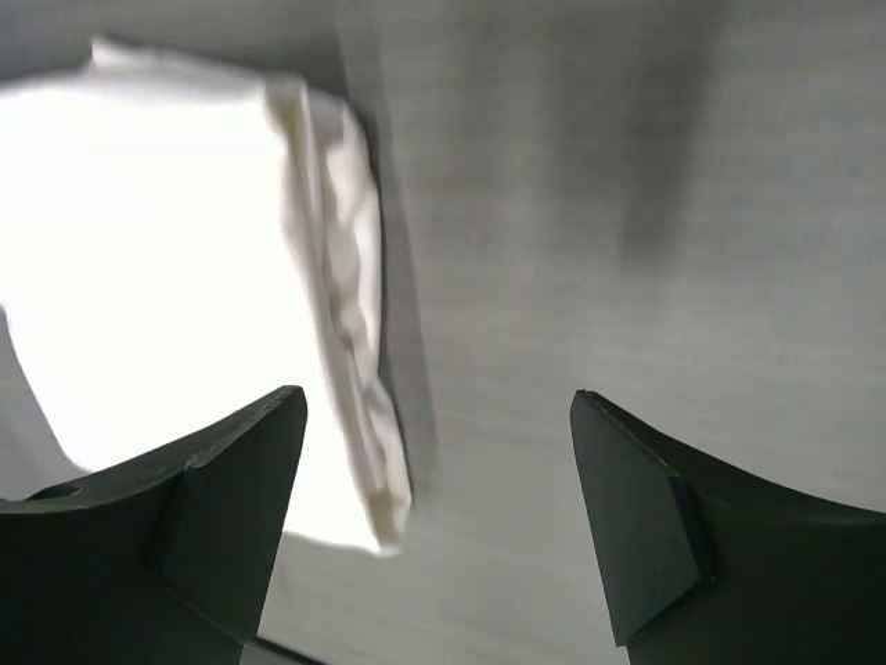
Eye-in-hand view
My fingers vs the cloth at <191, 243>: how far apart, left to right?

9.6 cm left.

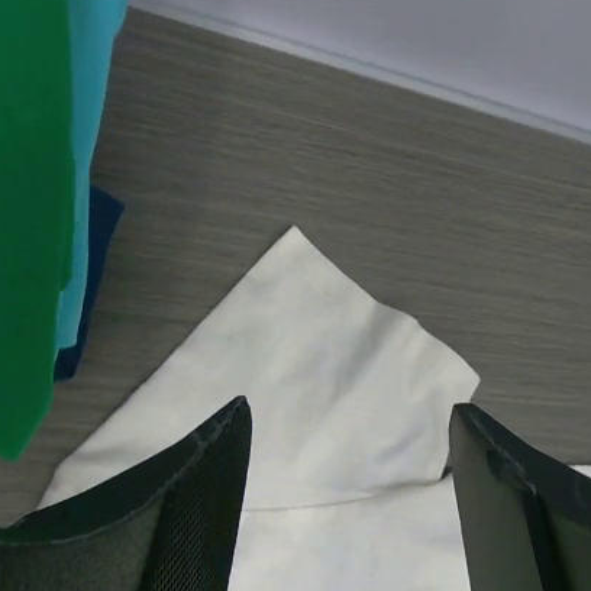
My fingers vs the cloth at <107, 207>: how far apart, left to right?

14.1 cm left.

